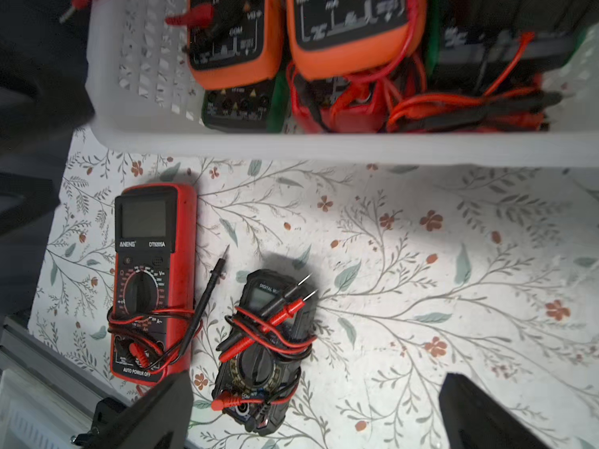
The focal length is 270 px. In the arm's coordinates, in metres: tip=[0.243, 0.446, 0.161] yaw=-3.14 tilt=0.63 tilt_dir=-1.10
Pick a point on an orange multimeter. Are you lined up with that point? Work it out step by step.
Orange multimeter: at (347, 35)
Going straight down, the gripper lands at: (373, 312)
Error right in the image ≈ -0.001 m
Error up in the image ≈ 0.164 m
Image right, in the arm's axes = (cos(yaw), sin(yaw)) = (cos(-3.14), sin(-3.14)) = (-1.000, -0.002)
Image up, in the arm's axes = (-sin(yaw), cos(yaw)) = (0.002, -1.000)
Move = error right × image right + error up × image up = -0.001 × (-1.000, -0.002) + 0.164 × (0.002, -1.000) = (0.001, -0.164) m
Target = tip + move = (0.243, 0.446) + (0.001, -0.164) = (0.244, 0.282) m
Length of the move = √(0.001² + (-0.164)²) = 0.164 m
Lined up (within 0.02 m)? 0.164 ≥ 0.02, so no
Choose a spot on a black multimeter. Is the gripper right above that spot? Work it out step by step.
Black multimeter: at (259, 372)
Going straight down, the gripper lands at: (373, 312)
Error right in the image ≈ -0.092 m
Error up in the image ≈ -0.047 m
Image right, in the arm's axes = (cos(yaw), sin(yaw)) = (cos(-3.14), sin(-3.14)) = (-1.000, -0.002)
Image up, in the arm's axes = (-sin(yaw), cos(yaw)) = (0.002, -1.000)
Move = error right × image right + error up × image up = -0.092 × (-1.000, -0.002) + (-0.047) × (0.002, -1.000) = (0.092, 0.047) m
Target = tip + move = (0.243, 0.446) + (0.092, 0.047) = (0.335, 0.493) m
Length of the move = √(0.092² + 0.047²) = 0.103 m
Lined up (within 0.02 m)? 0.103 ≥ 0.02, so no
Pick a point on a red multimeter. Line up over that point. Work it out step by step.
Red multimeter: at (155, 210)
Going straight down, the gripper lands at: (373, 312)
Error right in the image ≈ -0.211 m
Error up in the image ≈ 0.088 m
Image right, in the arm's axes = (cos(yaw), sin(yaw)) = (cos(-3.14), sin(-3.14)) = (-1.000, -0.002)
Image up, in the arm's axes = (-sin(yaw), cos(yaw)) = (0.002, -1.000)
Move = error right × image right + error up × image up = -0.211 × (-1.000, -0.002) + 0.088 × (0.002, -1.000) = (0.211, -0.088) m
Target = tip + move = (0.243, 0.446) + (0.211, -0.088) = (0.454, 0.358) m
Length of the move = √(0.211² + (-0.088)²) = 0.229 m
Lined up before moving (within 0.02 m)? 0.229 ≥ 0.02, so no
